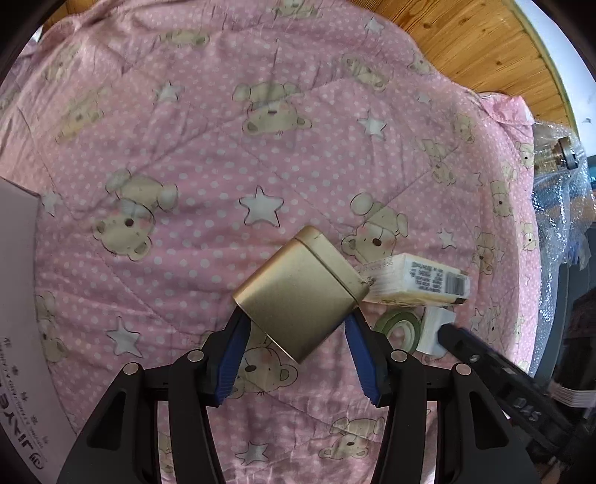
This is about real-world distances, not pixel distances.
The distance separating the point at (130,140) and the point at (235,368) is roughly 6.4 inches.
Looking at the point at (205,99) and the point at (293,302), the one further back is the point at (205,99).
The actual distance between the point at (205,99) and the point at (129,138) is close to 2.5 inches.
Between the point at (306,417) and the point at (293,302), the distance is 4.3 inches.
Looking through the camera, the point at (130,140) is about 4.6 inches away.
The point at (270,327) sits 3.9 inches from the camera.
The z-distance from the camera to the point at (306,417) is 5.5 inches.
